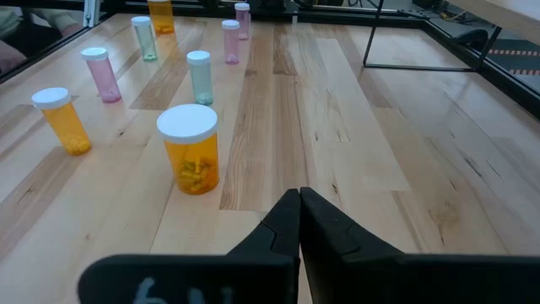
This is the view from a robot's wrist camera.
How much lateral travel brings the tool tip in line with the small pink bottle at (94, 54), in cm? Maybe 21.2 cm left.
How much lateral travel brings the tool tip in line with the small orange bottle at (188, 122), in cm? Maybe 7.5 cm left.
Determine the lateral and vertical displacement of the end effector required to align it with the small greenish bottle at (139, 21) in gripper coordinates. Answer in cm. Shift 21.0 cm left and 9.7 cm up.
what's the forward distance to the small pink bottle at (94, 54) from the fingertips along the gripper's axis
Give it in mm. Approx. 226 mm.
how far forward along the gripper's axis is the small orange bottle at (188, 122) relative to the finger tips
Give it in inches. Looks like 4.1 in.
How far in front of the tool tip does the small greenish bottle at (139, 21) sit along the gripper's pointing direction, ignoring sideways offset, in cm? Close to 34.6 cm.
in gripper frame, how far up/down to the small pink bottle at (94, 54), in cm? Move 5.2 cm up.
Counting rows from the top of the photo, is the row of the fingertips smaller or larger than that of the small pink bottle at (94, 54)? The row number is larger for the fingertips.
